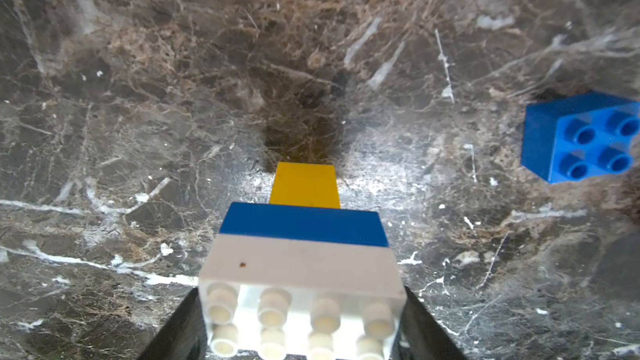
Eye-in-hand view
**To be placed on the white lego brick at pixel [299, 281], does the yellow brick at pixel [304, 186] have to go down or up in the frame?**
down

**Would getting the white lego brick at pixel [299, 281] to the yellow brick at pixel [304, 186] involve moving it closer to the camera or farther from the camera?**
farther

